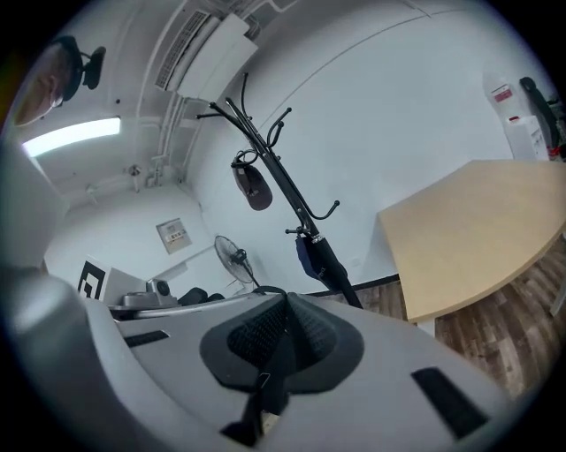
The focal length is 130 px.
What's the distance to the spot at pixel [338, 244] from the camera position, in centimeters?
135.6 centimeters

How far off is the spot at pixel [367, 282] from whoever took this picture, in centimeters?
131.7 centimeters

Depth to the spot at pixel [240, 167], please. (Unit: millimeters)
631 millimeters

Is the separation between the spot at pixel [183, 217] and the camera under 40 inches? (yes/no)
no

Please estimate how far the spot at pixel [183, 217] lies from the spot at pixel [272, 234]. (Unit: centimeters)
190.8 centimeters

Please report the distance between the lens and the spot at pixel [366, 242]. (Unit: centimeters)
119.6 centimeters

